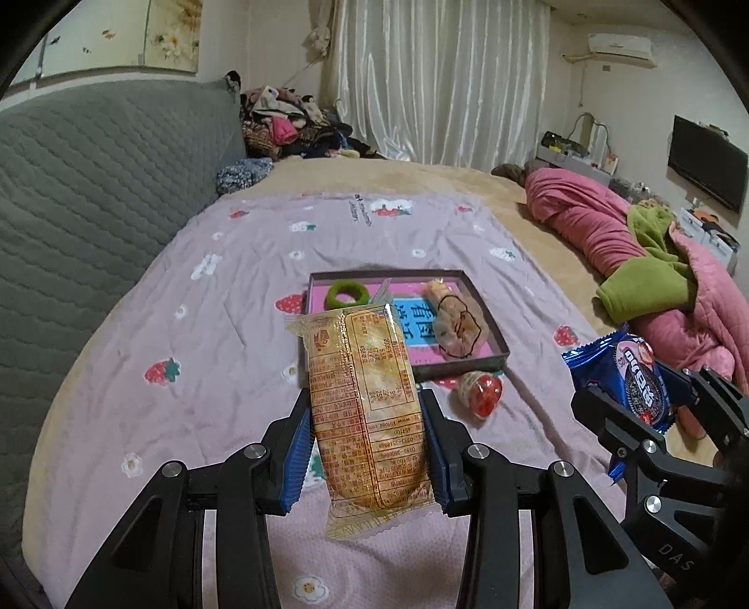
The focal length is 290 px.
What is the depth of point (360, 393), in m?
0.10
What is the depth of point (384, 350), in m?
0.11
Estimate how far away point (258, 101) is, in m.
1.42
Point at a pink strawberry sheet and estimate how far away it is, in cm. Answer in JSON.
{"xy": [188, 371], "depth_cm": 36.9}
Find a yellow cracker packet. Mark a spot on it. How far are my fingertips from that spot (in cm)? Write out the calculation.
Where the fingertips would meet: pixel (369, 396), depth ~ 13.1 cm
Yellow cracker packet: pixel (368, 424), depth ~ 9.7 cm
Forward = object depth - fingertip depth = 9.7 - 13.1 = -3.4 cm
Right of the fingertips ~ 0.0 cm
Down from the fingertips ~ 0.1 cm
Total distance = sqrt(forward**2 + right**2 + down**2) = sqrt((-3.4)**2 + 0.0**2 + 0.1**2) = 3.4 cm
